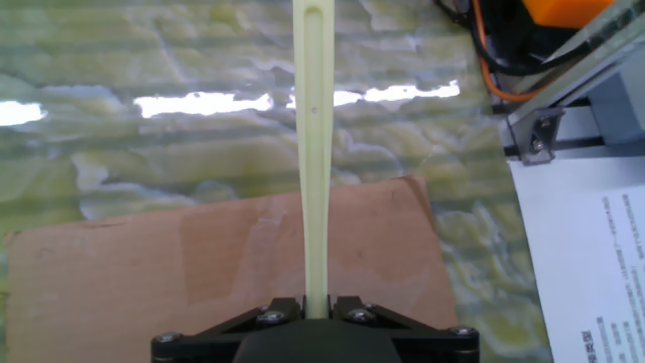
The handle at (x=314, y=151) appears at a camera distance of one hundred fifty-eight millimetres.
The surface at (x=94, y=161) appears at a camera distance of three hundred twenty-one millimetres.
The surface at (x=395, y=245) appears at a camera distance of three hundred thirty-eight millimetres.
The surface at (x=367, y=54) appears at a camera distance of three hundred ninety-two millimetres.
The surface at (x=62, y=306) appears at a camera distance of two hundred eighty-five millimetres.
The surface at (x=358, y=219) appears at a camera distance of three hundred thirty-eight millimetres.
